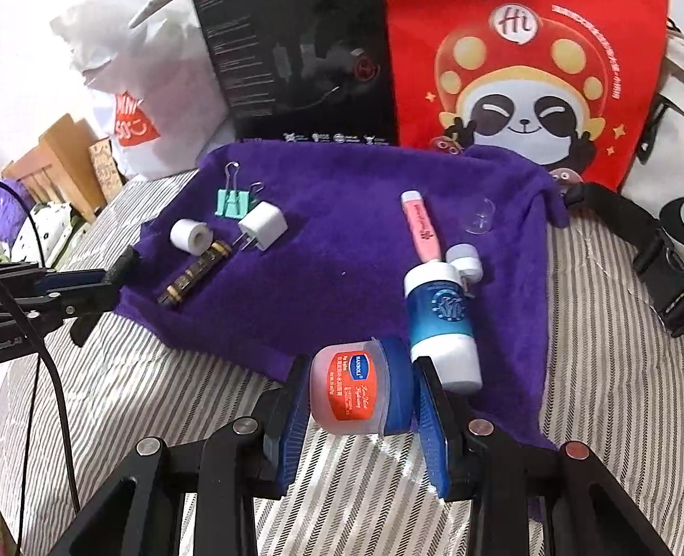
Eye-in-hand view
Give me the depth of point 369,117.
0.301 metres

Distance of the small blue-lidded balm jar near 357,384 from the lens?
0.103 metres

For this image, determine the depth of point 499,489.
0.052 metres

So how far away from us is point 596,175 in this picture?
0.223 metres

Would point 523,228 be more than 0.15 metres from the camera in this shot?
yes

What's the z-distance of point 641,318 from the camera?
0.170 metres

